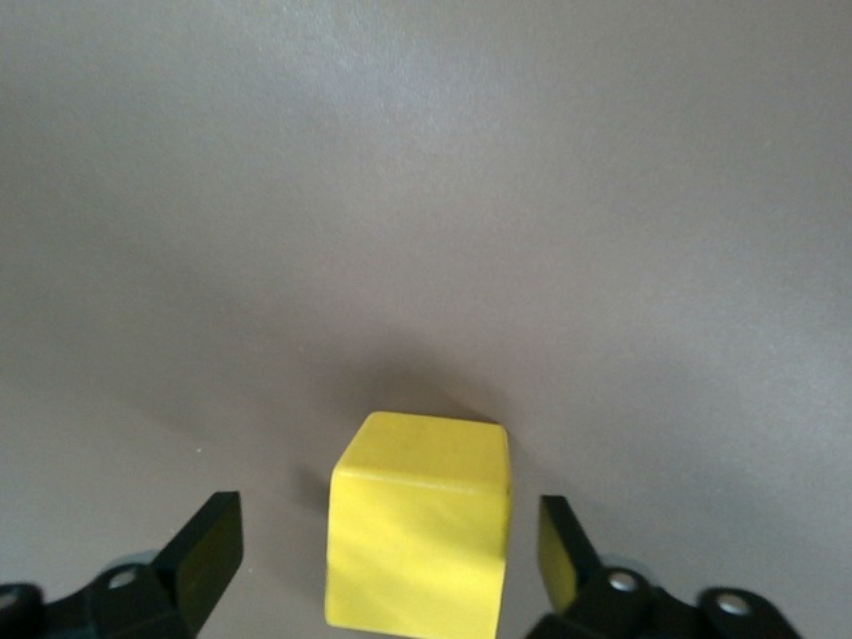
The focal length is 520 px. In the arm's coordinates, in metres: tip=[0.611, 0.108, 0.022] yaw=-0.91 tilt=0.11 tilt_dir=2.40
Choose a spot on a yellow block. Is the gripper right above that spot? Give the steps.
Yellow block: at (421, 485)
Spot straight below the gripper: (395, 509)
Offset right in the picture: about 0.011 m
Offset up in the picture: about 0.019 m
Picture right, in the arm's axes = (cos(yaw), sin(yaw)) = (cos(-0.91), sin(-0.91)) = (0.614, -0.790)
Picture up, in the arm's axes = (-sin(yaw), cos(yaw)) = (0.790, 0.614)
Move = offset right * picture right + offset up * picture up = 0.011 * (0.614, -0.790) + 0.019 * (0.790, 0.614) = (0.022, 0.003) m
New position = tip + move = (0.611, 0.108) + (0.022, 0.003) = (0.633, 0.111) m
Length of the move = sqrt(0.022^2 + 0.003^2) = 0.022 m
Lined up (within 0.02 m)? 0.022 >= 0.02, so no
